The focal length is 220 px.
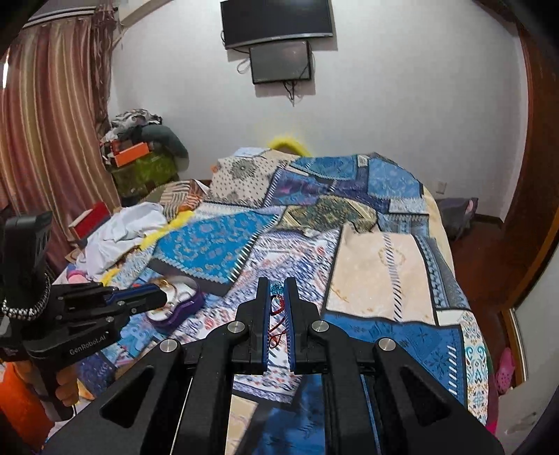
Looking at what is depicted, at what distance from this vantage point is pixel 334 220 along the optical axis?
0.509 m

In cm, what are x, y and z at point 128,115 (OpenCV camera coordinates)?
(-120.3, -97.0, 131.0)

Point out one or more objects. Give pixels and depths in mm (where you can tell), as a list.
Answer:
- patchwork bedspread (377, 265): 328 mm
- red-corded bracelet (277, 298)

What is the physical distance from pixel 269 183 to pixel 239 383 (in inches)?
24.89

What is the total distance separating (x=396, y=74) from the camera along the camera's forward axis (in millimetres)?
956

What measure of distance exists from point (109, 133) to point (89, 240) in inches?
52.46

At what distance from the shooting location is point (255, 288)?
0.284 metres

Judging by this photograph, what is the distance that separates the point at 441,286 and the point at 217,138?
171.6 cm

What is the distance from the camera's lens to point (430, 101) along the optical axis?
0.970 meters

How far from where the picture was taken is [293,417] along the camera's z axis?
130 mm

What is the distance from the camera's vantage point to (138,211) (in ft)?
3.106

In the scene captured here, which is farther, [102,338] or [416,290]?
[416,290]

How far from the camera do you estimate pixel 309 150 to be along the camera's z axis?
4.841ft

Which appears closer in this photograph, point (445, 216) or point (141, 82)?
point (445, 216)

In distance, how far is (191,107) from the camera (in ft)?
4.778

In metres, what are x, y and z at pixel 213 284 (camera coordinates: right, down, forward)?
(-0.103, 0.092, 0.358)

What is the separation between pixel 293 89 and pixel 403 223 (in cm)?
119.2
